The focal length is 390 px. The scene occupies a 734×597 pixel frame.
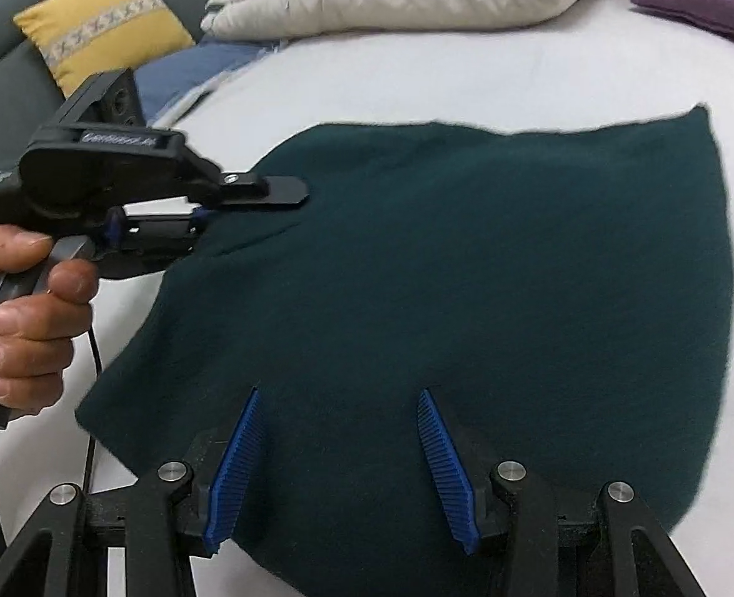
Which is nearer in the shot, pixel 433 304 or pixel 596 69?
pixel 433 304

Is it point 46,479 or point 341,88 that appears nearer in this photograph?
point 46,479

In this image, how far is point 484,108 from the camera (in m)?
0.261

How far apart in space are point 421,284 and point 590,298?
0.066m

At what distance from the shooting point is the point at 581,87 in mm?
253

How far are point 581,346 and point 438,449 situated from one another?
0.064 meters

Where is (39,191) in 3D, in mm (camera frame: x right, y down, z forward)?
(-141, -48, 119)

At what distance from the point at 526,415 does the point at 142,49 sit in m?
1.199

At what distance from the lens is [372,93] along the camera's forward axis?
329 mm

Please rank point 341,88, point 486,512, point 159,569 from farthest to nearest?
point 341,88
point 486,512
point 159,569

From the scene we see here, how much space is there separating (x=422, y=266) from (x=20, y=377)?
0.185m

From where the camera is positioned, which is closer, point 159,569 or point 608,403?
point 159,569

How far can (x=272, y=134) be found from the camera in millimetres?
331

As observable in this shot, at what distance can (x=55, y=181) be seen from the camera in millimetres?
118

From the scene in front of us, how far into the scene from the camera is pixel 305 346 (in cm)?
14.8

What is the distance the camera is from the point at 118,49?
72.4 cm

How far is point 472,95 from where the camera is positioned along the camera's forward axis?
0.915 feet

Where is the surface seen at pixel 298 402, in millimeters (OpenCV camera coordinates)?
(-25, 38, 136)

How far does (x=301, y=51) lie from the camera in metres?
0.530

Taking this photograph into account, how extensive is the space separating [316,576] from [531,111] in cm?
30.1

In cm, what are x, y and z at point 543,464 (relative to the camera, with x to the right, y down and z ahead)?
(5.5, 5.1, 10.3)

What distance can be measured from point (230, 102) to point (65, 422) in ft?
1.443

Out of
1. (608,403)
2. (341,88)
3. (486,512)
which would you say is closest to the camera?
(486,512)
